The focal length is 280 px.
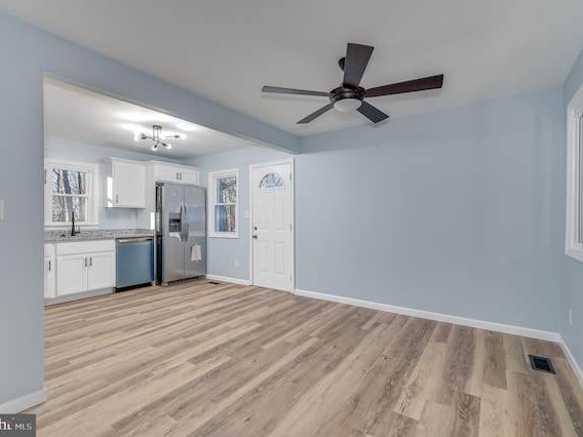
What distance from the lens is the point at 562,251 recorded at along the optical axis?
2.74m

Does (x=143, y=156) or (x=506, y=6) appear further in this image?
(x=143, y=156)

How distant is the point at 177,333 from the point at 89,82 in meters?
2.43

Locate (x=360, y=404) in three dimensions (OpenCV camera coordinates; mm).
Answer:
(461, 1239, 1891)

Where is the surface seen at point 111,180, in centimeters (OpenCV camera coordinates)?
(-316, -68, 501)

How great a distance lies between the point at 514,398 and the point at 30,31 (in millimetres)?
4102

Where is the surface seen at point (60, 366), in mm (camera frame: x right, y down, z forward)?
(-1901, 1218, 2352)

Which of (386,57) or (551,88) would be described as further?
(551,88)

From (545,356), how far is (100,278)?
5637 mm

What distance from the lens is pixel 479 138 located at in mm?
3186

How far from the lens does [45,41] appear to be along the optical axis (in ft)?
6.47

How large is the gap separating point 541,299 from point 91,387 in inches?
160

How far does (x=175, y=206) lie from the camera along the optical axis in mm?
5411

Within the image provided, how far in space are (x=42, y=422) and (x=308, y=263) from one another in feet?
10.9

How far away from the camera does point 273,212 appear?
4.90 m

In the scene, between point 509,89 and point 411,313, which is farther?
point 411,313

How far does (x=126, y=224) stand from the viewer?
549 centimetres

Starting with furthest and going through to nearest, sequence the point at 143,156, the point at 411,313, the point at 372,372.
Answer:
the point at 143,156 > the point at 411,313 > the point at 372,372

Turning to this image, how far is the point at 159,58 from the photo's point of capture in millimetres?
2340

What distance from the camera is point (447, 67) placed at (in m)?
2.46

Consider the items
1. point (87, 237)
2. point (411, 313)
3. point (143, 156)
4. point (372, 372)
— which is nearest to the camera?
point (372, 372)

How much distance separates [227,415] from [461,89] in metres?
3.49

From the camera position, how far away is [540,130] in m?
2.88
